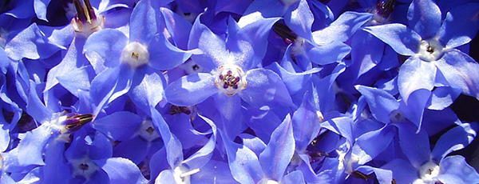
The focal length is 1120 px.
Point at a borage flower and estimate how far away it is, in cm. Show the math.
Location: (231, 71)
Edge pixels: (165, 90), (272, 71)
Size in the image = √((272 − 165)² + (90 − 71)²) = 109 px
True size ≈ 2.2 cm
Depth = focal length × true size ÷ size in the image = 1120 × 2.2 ÷ 109 = 22.6 cm
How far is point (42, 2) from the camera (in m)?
0.23
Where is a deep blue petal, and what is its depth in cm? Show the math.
Location: (397, 38)
Edge pixels: (366, 27), (418, 46)
Size in the image = √((418 − 366)² + (46 − 27)²) = 55 px
True size ≈ 1.2 cm
Depth = focal length × true size ÷ size in the image = 1120 × 1.2 ÷ 55 = 24.4 cm
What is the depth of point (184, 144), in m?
0.23
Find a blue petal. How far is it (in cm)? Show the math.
Location: (279, 150)
Edge pixels: (270, 178), (289, 115)
Size in the image = √((289 − 270)² + (178 − 115)²) = 66 px
True size ≈ 1.3 cm
Depth = focal length × true size ÷ size in the image = 1120 × 1.3 ÷ 66 = 22.1 cm
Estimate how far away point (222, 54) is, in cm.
22.7
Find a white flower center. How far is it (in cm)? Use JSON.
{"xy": [230, 79], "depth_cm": 22.4}
